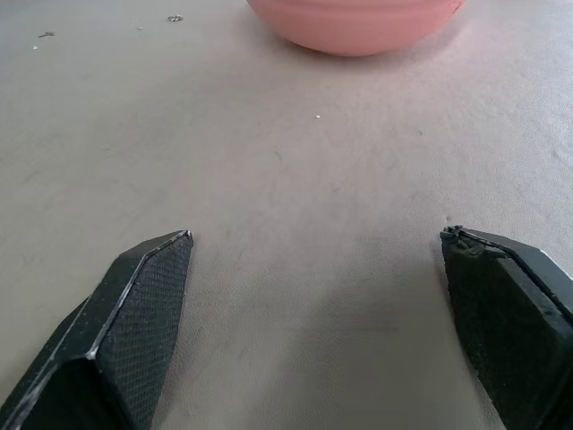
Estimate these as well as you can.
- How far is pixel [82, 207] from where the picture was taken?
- 11.7 centimeters
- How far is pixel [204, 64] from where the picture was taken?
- 17.6 centimeters
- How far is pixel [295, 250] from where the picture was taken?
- 10.4 centimeters
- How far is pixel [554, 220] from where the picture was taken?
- 10.7 centimeters
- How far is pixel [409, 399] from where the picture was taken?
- 7.9 centimeters
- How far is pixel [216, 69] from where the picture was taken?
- 17.2 centimeters
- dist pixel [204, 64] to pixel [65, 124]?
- 7.0 centimeters
